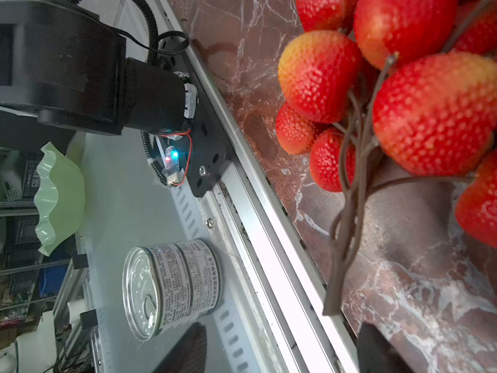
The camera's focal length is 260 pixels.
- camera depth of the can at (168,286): 21.2 centimeters.
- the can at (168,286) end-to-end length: 9.6 centimeters.
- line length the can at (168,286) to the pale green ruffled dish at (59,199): 46.5 centimeters.
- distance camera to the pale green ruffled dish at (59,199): 51.3 centimeters.
